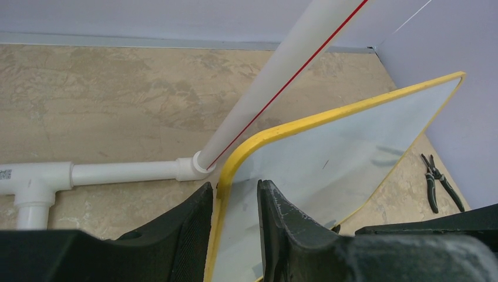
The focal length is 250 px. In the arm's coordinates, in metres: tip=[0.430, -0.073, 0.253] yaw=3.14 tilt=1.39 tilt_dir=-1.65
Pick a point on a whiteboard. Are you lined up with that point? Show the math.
Whiteboard: pixel (327, 164)
Where the gripper would land if lowered straight down: (239, 184)
Error right in the picture ~ 0.085 m
Error up in the picture ~ 0.037 m
Picture right, in the arm's axes = (cos(yaw), sin(yaw)) = (cos(3.14), sin(3.14)) = (-1.000, 0.002)
Picture up, in the arm's axes = (-sin(yaw), cos(yaw)) = (-0.002, -1.000)
Move = error right * picture right + error up * picture up = 0.085 * (-1.000, 0.002) + 0.037 * (-0.002, -1.000) = (-0.085, -0.037) m
New position = tip + move = (0.430, -0.073) + (-0.085, -0.037) = (0.345, -0.110) m
Distance to move = sqrt((-0.085)**2 + (-0.037)**2) = 0.093 m
Lined up (within 0.02 m)? 0.093 >= 0.02, so no
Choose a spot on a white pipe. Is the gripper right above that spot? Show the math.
White pipe: pixel (327, 14)
Where the gripper would land if lowered straight down: (239, 184)
Error right in the picture ~ 0.019 m
Error up in the picture ~ 0.071 m
Picture right, in the arm's axes = (cos(yaw), sin(yaw)) = (cos(3.14), sin(3.14)) = (-1.000, 0.002)
Picture up, in the arm's axes = (-sin(yaw), cos(yaw)) = (-0.002, -1.000)
Move = error right * picture right + error up * picture up = 0.019 * (-1.000, 0.002) + 0.071 * (-0.002, -1.000) = (-0.019, -0.071) m
New position = tip + move = (0.430, -0.073) + (-0.019, -0.071) = (0.411, -0.144) m
Distance to move = sqrt((-0.019)**2 + (-0.071)**2) = 0.073 m
Lined up (within 0.02 m)? 0.073 >= 0.02, so no
